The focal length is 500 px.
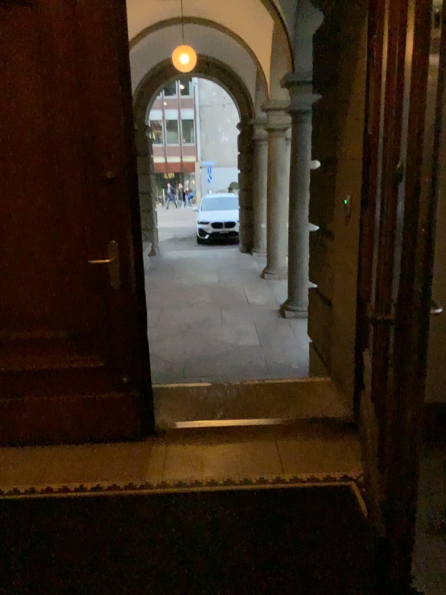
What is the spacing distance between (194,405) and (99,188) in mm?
1433

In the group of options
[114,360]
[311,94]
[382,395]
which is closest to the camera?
[382,395]

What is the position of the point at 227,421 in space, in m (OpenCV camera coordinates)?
(0.02, 0.72, 2.91)

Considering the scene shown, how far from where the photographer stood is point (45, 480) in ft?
7.98

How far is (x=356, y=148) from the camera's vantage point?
104 inches

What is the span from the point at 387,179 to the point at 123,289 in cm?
140

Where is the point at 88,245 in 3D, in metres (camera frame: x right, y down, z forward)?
(-0.69, -0.27, 2.54)

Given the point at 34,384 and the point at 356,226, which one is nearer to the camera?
the point at 356,226

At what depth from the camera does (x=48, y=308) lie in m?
2.64

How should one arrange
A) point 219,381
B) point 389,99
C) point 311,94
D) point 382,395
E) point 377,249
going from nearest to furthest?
point 389,99, point 382,395, point 377,249, point 219,381, point 311,94

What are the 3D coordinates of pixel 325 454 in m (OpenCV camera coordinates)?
(0.53, 0.81, 2.57)

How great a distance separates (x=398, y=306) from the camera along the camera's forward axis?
4.67 feet

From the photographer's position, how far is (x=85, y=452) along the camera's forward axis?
2.66 metres

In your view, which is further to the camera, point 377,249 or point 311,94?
point 311,94

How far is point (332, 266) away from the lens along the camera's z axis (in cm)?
325

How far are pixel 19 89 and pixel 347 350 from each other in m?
2.30

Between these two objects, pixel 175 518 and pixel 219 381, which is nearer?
pixel 175 518

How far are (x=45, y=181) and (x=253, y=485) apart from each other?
1785 mm

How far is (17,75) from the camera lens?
2.35 meters

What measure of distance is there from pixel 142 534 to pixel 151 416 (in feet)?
2.95

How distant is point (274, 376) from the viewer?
3.48m

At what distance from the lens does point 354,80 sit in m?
2.55

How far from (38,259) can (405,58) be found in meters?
1.96
